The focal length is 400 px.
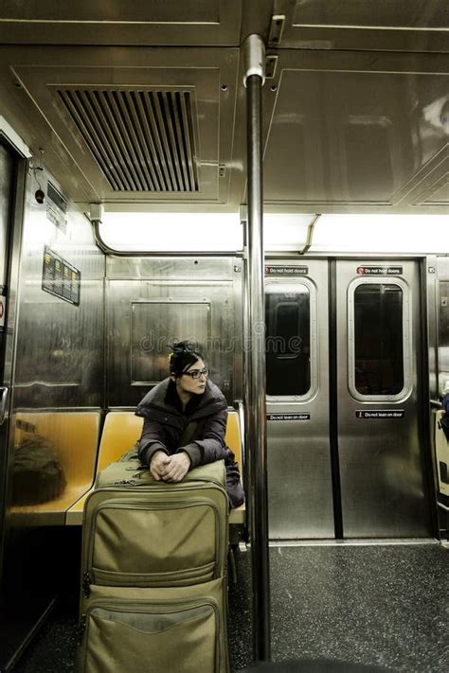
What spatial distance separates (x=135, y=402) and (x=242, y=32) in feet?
8.78

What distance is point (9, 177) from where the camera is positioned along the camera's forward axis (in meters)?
2.02

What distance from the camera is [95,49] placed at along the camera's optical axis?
1503 mm

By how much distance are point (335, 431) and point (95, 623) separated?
101 inches

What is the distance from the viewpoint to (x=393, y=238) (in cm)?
345

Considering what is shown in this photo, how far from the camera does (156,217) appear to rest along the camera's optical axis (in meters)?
3.20

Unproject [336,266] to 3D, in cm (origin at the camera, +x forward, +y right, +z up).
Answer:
(364, 103, 65)

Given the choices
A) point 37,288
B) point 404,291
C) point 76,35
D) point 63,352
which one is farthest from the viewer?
point 404,291

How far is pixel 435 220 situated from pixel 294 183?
151cm

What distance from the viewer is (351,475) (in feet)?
11.6

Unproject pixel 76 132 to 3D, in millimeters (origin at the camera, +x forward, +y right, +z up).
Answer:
(2018, -756, 1038)

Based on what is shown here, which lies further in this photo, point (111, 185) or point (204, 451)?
point (111, 185)

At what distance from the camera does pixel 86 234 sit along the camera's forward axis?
9.82ft

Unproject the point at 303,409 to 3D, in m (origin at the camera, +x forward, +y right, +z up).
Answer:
(3.57, 0.71, -0.66)

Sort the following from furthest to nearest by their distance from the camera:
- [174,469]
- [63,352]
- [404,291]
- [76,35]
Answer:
[404,291] → [63,352] → [174,469] → [76,35]

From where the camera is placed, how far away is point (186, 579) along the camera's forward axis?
5.25 ft

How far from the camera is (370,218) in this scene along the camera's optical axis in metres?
3.24

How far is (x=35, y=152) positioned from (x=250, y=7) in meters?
1.43

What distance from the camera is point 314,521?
3467 millimetres

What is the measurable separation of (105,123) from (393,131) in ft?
4.75

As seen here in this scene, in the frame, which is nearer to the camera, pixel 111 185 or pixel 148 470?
pixel 148 470

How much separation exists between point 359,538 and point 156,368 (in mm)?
2296

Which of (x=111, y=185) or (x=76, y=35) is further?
(x=111, y=185)
